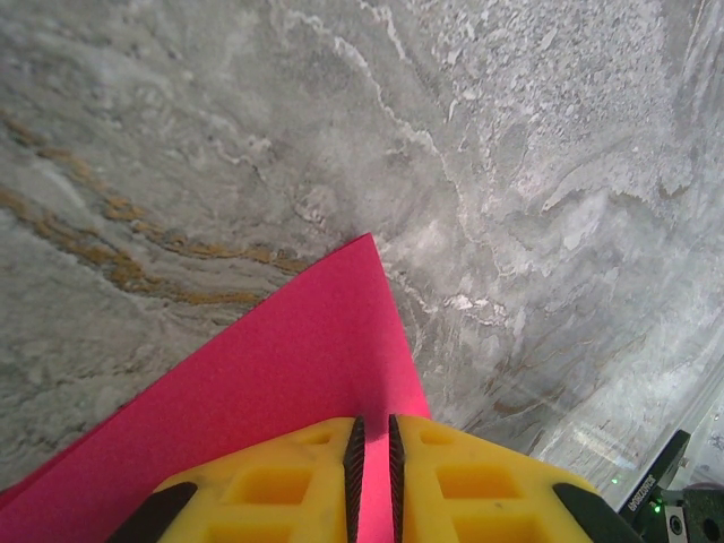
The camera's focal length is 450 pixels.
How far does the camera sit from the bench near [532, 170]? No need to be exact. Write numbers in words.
Ten centimetres.
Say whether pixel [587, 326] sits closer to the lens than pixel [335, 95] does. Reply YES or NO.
NO.
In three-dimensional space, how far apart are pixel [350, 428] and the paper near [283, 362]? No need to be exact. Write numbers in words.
Two centimetres.
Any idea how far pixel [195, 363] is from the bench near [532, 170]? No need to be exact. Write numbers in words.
Eight centimetres.
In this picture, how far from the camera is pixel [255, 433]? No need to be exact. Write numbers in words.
Eight centimetres.
